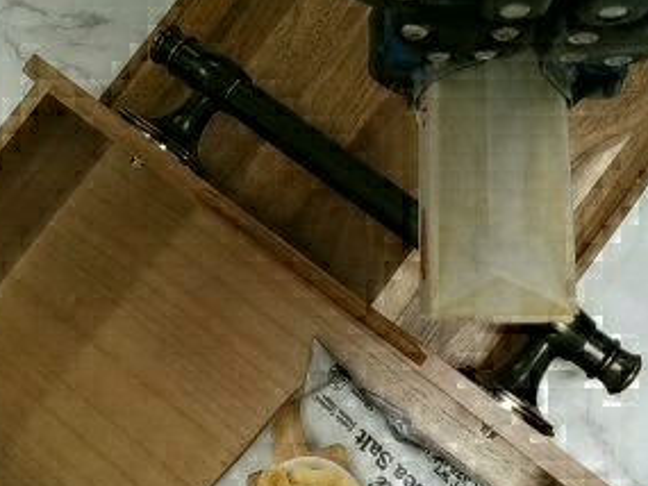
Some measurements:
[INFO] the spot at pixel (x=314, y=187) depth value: 17.3in
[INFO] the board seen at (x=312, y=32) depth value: 17.9in
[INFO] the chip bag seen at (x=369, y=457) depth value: 14.2in
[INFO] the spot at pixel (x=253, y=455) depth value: 15.3in
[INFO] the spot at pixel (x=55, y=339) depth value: 17.2in
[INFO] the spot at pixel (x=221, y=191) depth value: 17.6in
